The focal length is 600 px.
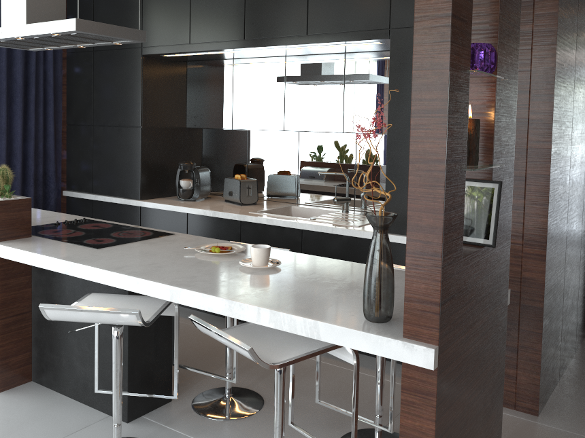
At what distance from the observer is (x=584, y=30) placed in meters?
3.26

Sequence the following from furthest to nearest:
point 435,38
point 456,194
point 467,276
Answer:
point 467,276, point 456,194, point 435,38

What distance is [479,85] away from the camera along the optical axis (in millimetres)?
2006

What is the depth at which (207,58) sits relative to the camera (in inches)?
179

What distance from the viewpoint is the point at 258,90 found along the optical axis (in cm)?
446

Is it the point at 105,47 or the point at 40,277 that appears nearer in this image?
the point at 40,277

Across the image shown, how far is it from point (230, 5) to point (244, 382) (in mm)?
2381

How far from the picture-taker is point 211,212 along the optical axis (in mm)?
4178

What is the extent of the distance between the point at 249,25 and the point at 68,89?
1.97 metres

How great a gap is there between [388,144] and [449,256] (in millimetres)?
1737

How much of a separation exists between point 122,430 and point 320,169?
2335 mm

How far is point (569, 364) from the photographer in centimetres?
362

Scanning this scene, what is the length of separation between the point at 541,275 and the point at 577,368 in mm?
1022

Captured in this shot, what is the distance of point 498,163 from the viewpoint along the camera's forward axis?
2.08 metres

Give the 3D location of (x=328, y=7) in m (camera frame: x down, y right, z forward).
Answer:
(-1.27, 0.22, 3.50)

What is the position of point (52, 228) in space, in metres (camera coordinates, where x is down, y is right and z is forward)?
(0.05, -1.33, 3.36)

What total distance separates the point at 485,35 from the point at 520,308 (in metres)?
1.51

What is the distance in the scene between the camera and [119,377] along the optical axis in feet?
8.10

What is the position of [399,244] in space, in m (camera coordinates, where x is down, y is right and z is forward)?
(0.14, 0.61, 3.43)

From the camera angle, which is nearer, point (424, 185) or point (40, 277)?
point (424, 185)

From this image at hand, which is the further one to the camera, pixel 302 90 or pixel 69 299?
pixel 302 90

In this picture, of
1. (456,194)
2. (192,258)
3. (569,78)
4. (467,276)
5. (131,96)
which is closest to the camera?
(456,194)

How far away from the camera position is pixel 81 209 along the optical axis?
5043 millimetres
